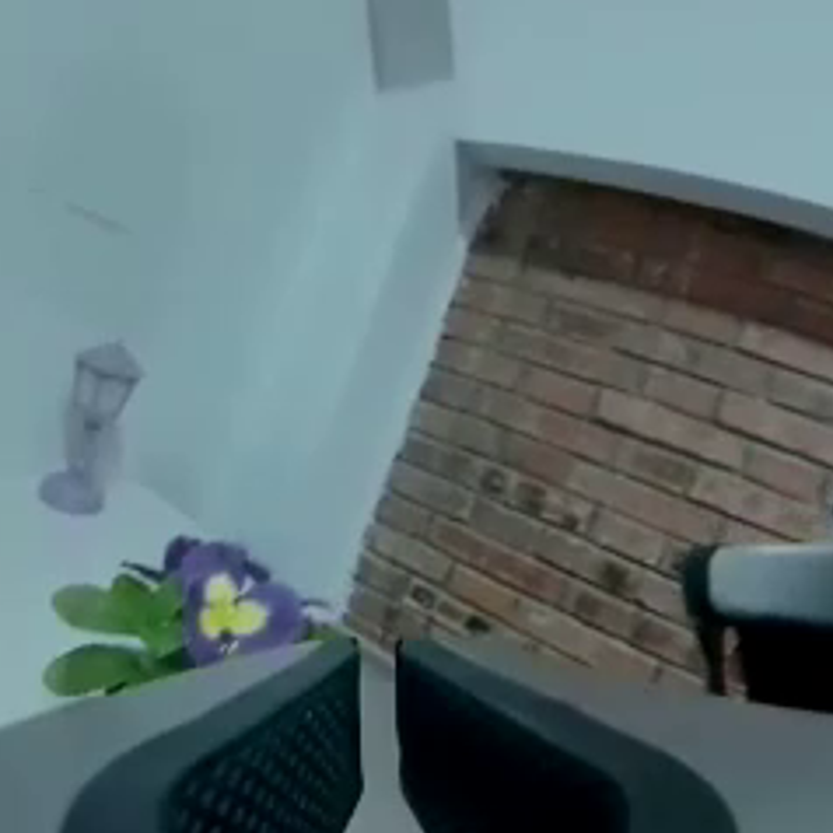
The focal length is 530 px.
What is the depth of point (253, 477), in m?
0.810
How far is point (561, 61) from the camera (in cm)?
71.2
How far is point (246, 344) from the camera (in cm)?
76.7
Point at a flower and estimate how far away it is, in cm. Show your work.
Location: (236, 614)
Edge pixels: (187, 621), (296, 596)
Span in the image = √((296 − 187)² + (621 − 596)²) = 112 px
Physical span ≈ 4.4 cm
Depth = focal length × physical span ÷ span in the image = 530 × 4.4 ÷ 112 = 20.8 cm
